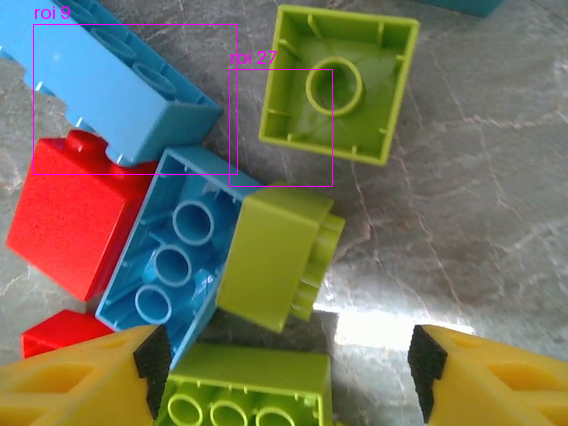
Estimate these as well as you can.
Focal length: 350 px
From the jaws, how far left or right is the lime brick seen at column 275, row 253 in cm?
left by 0.3
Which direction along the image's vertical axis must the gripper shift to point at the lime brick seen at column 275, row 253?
up
